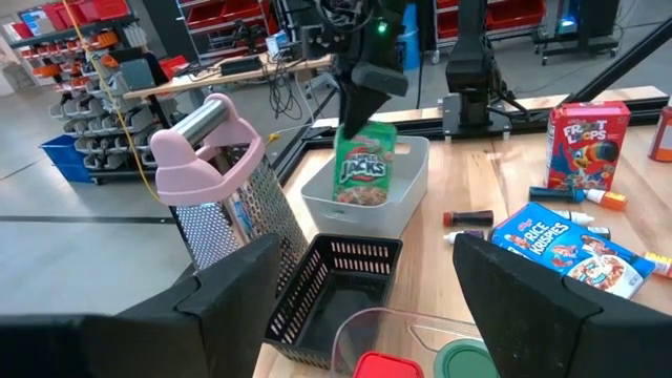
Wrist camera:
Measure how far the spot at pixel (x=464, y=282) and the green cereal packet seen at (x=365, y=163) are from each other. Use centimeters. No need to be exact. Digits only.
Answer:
35
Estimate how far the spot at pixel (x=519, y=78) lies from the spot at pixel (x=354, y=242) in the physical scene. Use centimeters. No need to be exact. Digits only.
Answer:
353
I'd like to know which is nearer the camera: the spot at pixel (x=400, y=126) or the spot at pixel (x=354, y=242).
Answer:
spot at pixel (x=354, y=242)
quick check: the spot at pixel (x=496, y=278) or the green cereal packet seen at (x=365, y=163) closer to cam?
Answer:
spot at pixel (x=496, y=278)
